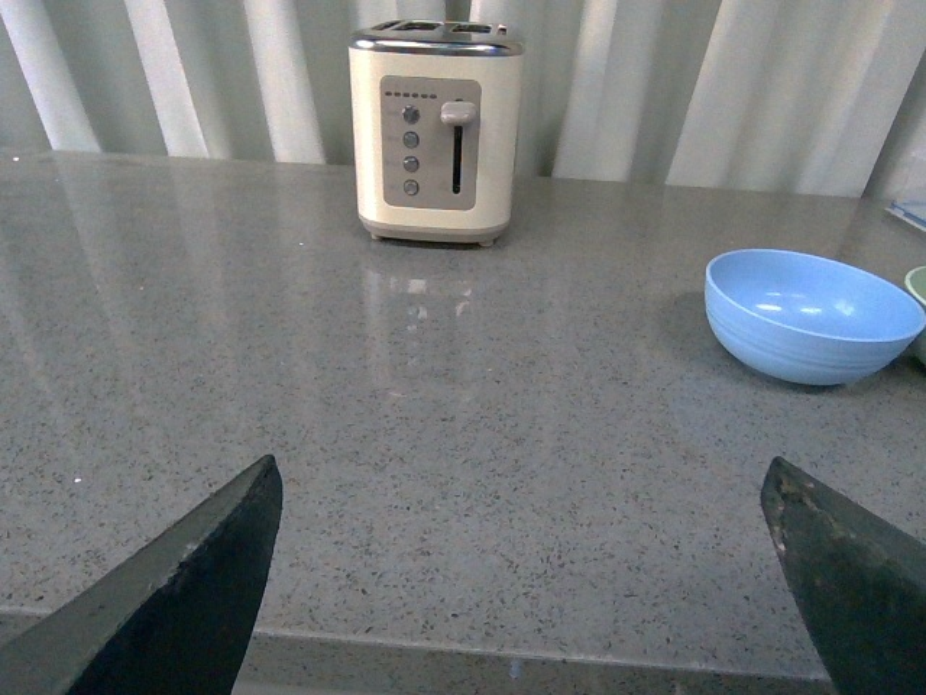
Distance, please: fingertips to the blue bowl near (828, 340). [millimeters] No need to be exact. Leave out the unit.
Answer: 308
